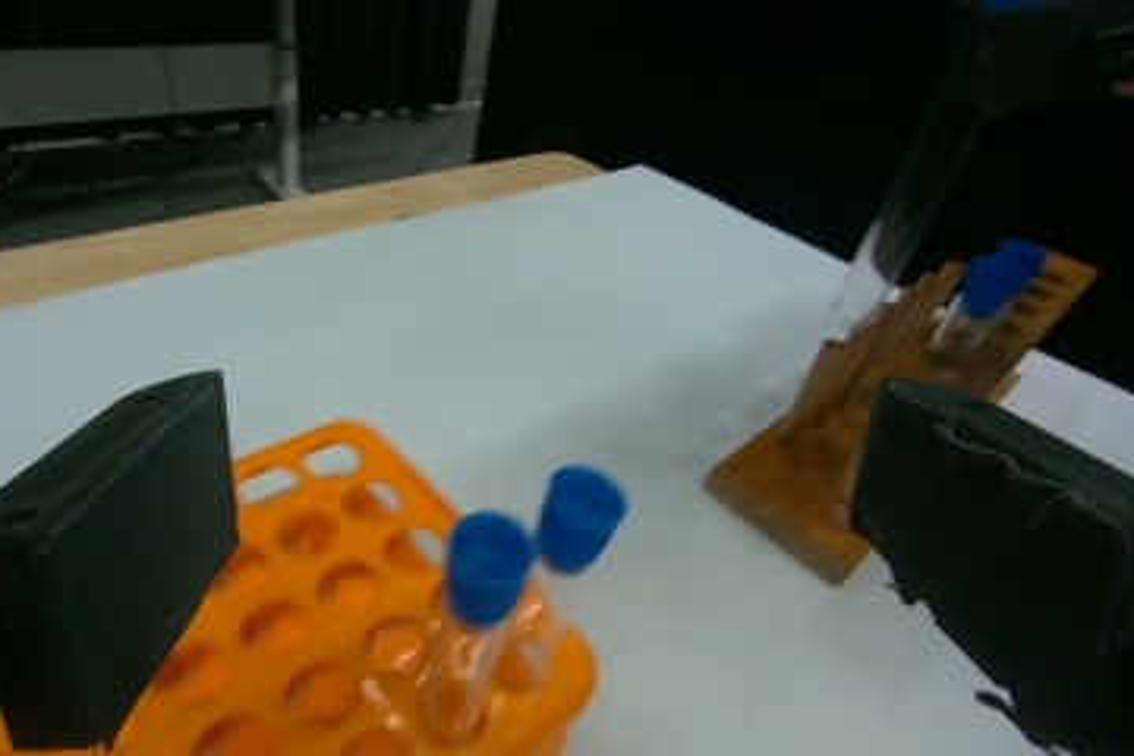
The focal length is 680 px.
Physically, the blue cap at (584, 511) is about 21 mm in length.
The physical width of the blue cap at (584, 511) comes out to 14 mm.
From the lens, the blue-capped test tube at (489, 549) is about 123 mm away.
